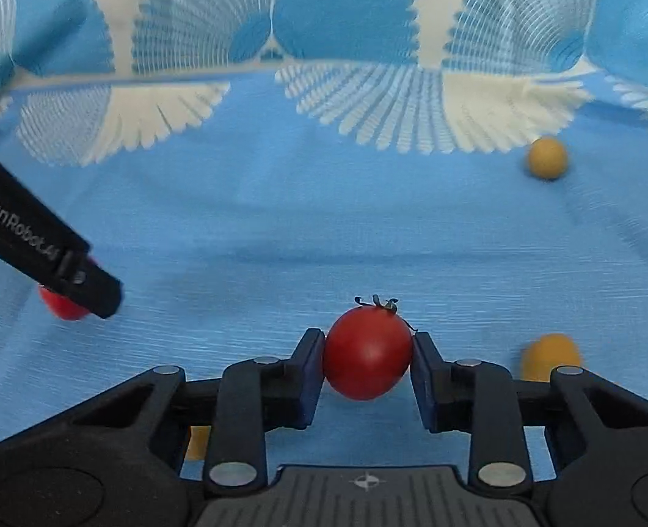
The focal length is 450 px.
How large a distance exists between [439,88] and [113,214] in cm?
25.6

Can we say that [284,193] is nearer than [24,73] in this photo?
Yes

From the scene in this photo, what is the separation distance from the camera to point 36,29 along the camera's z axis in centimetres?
35.4

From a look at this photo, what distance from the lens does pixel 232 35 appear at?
14.41 inches

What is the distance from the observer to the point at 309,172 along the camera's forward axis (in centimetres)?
27.5

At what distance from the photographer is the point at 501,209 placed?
234mm

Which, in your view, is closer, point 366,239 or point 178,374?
point 178,374

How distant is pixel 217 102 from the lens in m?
0.345

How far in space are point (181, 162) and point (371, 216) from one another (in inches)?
5.61

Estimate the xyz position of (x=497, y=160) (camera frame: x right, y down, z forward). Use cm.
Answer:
(10.9, -6.5, 26.9)

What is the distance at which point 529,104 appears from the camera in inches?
12.33

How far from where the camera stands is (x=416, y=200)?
246mm

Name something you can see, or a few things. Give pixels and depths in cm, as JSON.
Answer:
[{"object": "blue cloth", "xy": [313, 216], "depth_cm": 24.5}, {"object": "stemmed tomato", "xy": [368, 354], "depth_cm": 12.2}]

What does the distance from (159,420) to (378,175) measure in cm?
21.7

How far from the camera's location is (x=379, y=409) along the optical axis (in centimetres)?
16.5

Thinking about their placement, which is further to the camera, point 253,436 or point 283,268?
point 283,268

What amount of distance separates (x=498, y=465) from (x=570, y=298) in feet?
0.503

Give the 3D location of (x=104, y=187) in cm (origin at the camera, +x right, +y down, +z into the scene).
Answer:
(-15.3, -5.0, 28.9)
